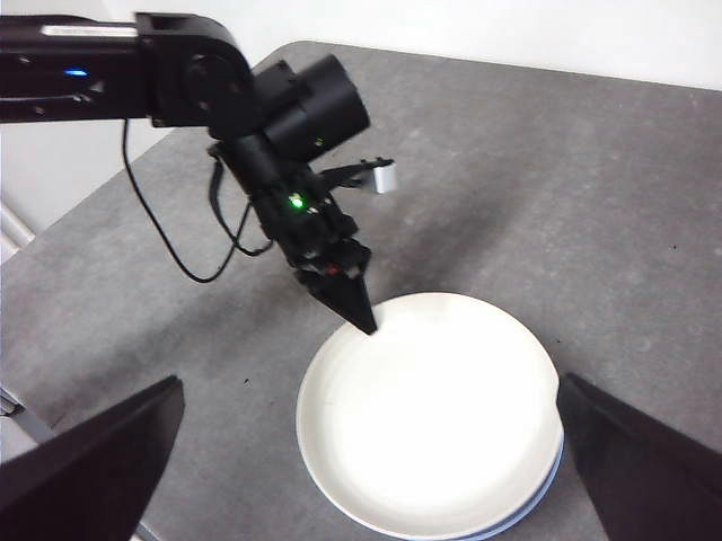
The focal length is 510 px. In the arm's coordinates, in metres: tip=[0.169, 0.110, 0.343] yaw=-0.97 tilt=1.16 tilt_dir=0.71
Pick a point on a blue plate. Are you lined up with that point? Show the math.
Blue plate: at (530, 508)
Where the gripper would land, going straight down: below the image
Error right in the image ≈ 0.044 m
Error up in the image ≈ 0.067 m
Image right, in the arm's axes = (cos(yaw), sin(yaw)) = (cos(-0.97), sin(-0.97)) = (0.565, -0.825)
Image up, in the arm's axes = (-sin(yaw), cos(yaw)) = (0.825, 0.565)
Move = error right · image right + error up · image up = 0.044 · (0.565, -0.825) + 0.067 · (0.825, 0.565) = (0.080, 0.002) m
New position = tip + move = (0.169, 0.110) + (0.080, 0.002) = (0.249, 0.112) m
Distance to move = √(0.080² + 0.002²) = 0.080 m
Lined up (within 0.02 m)? 0.080 ≥ 0.02, so no
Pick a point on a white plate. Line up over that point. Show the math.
White plate: at (436, 411)
Where the gripper would land, going straight down: below the image
Error right in the image ≈ -0.014 m
Error up in the image ≈ 0.151 m
Image right, in the arm's axes = (cos(yaw), sin(yaw)) = (cos(-0.97), sin(-0.97)) = (0.565, -0.825)
Image up, in the arm's axes = (-sin(yaw), cos(yaw)) = (0.825, 0.565)
Move = error right · image right + error up · image up = -0.014 · (0.565, -0.825) + 0.151 · (0.825, 0.565) = (0.117, 0.097) m
New position = tip + move = (0.169, 0.110) + (0.117, 0.097) = (0.286, 0.207) m
Distance to move = √(0.117² + 0.097²) = 0.152 m
Lined up before moving (within 0.02 m)? 0.152 ≥ 0.02, so no
